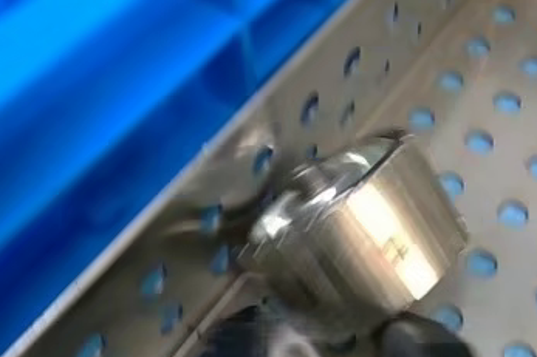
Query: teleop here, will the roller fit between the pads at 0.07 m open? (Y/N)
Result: Y
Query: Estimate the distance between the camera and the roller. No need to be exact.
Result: The estimated depth of the roller from the camera is 0.09 m.
